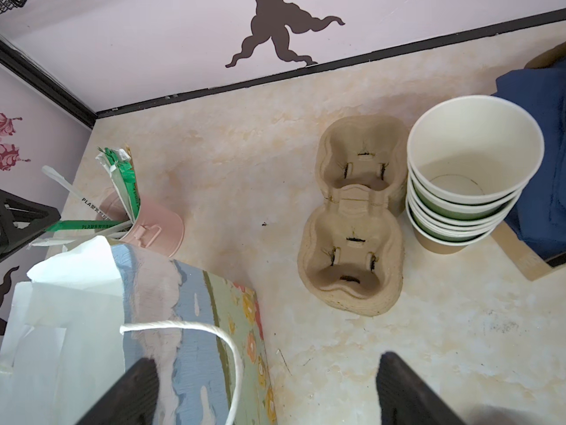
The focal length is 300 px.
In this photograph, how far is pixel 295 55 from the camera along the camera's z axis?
1.964 feet

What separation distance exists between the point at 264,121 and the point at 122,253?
1.344ft

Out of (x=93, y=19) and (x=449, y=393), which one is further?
(x=93, y=19)

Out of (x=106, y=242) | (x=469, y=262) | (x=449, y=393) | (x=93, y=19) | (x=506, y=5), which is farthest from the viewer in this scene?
(x=93, y=19)

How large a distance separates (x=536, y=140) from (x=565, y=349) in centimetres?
24.4

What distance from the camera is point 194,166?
59.0 centimetres

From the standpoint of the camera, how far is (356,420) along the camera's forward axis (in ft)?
1.203

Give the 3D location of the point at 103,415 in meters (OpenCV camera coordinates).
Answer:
(-0.042, 0.044, 0.068)

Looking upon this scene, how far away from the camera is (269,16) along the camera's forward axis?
53.3cm

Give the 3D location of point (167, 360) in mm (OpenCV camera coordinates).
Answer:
(-91, 107, 229)

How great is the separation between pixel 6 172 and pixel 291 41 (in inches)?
26.98

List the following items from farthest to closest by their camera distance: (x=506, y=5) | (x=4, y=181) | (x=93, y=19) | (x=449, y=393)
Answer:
(x=4, y=181) → (x=93, y=19) → (x=506, y=5) → (x=449, y=393)

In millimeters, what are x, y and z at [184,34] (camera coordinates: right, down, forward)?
(-200, -337, 570)

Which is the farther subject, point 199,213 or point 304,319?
point 199,213

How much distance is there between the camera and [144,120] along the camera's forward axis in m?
0.695

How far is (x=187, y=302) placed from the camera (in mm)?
272

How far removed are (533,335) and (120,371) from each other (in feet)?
1.488

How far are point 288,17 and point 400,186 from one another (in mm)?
390

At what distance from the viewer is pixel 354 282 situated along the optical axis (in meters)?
0.332

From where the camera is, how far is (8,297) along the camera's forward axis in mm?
634

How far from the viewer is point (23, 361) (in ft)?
0.769

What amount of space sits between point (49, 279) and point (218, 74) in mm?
533
